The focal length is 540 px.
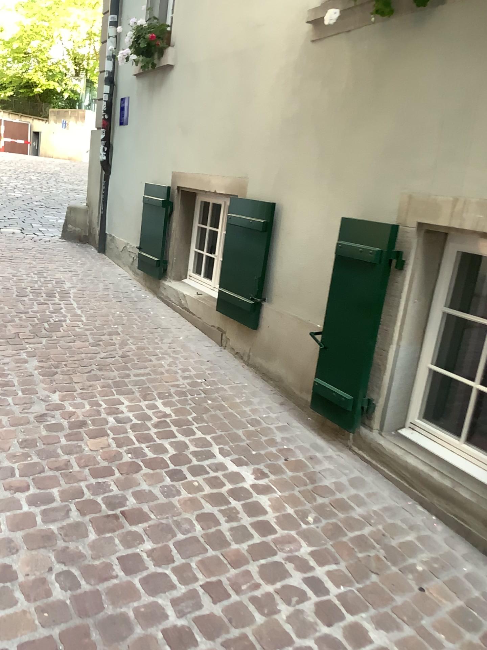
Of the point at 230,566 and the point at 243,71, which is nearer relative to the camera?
the point at 230,566

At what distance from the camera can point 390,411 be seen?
106 inches

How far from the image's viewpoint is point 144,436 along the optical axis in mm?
2576

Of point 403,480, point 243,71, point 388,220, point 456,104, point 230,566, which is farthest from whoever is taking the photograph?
point 243,71

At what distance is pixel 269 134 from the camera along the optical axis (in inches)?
138

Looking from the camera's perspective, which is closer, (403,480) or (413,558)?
(413,558)

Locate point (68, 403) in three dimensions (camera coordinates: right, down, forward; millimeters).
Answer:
(-888, 438, 2756)

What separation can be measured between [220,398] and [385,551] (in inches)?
52.8

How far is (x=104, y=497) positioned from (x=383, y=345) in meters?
1.44

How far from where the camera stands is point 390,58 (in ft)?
8.35

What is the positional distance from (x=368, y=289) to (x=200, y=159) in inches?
93.6

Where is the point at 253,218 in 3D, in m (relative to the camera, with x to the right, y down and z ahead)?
(0.07, -0.64, 3.50)

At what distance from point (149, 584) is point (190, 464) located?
739 mm

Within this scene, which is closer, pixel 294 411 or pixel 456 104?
pixel 456 104

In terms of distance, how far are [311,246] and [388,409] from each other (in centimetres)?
102

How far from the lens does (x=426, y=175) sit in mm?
2395

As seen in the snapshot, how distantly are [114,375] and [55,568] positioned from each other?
1.56 metres

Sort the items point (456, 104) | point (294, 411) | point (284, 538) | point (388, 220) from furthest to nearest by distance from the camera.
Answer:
point (294, 411) > point (388, 220) > point (456, 104) > point (284, 538)

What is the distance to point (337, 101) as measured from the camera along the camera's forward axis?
2889 mm

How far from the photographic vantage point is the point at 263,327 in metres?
3.53

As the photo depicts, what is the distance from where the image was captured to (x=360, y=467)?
263cm

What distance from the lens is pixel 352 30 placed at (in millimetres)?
2758

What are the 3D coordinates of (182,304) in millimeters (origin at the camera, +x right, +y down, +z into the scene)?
(-505, -111, 4547)
